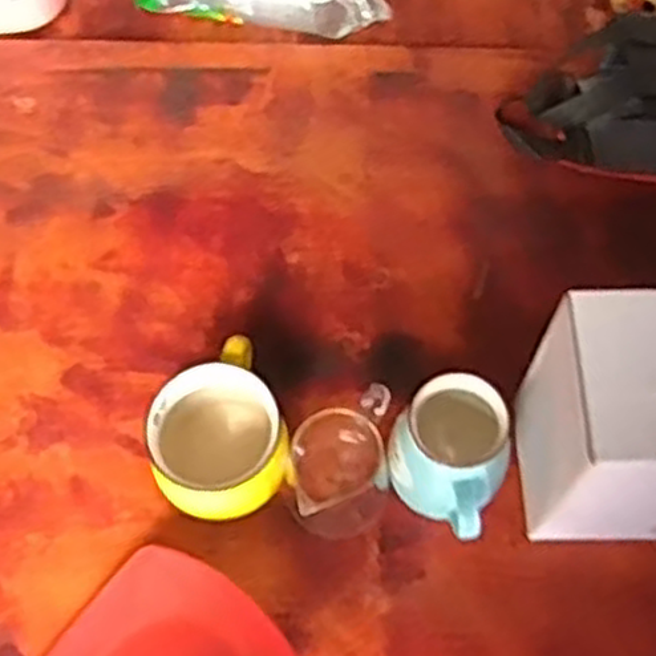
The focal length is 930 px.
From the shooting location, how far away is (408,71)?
867 mm

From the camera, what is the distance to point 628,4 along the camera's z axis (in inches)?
34.70

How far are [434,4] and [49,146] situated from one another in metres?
0.40

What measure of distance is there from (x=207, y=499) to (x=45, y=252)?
27.2 centimetres

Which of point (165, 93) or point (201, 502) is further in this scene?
point (165, 93)

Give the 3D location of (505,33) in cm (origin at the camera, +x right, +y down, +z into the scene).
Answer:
(17.6, -29.3, 90.0)

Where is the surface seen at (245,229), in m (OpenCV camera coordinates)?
(-0.069, -0.085, 0.794)

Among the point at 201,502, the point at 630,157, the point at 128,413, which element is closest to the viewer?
the point at 201,502

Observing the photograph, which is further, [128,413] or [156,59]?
[156,59]

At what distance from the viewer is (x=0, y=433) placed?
0.73 meters

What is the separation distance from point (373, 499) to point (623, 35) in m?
0.43

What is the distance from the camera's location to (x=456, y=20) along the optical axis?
2.984 ft

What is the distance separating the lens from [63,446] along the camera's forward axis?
2.374ft

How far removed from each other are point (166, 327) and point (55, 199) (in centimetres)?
16.1

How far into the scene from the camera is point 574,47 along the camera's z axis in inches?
34.83

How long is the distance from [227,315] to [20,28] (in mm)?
368

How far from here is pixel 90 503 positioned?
70.6 cm

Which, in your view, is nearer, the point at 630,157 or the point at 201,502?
the point at 201,502

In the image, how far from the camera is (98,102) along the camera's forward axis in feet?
2.80

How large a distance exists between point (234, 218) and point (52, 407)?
21.1 cm

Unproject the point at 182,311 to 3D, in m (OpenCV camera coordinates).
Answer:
(-0.116, -0.015, 0.767)

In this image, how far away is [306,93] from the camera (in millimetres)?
849

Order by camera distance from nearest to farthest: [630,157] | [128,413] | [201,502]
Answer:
[201,502]
[128,413]
[630,157]
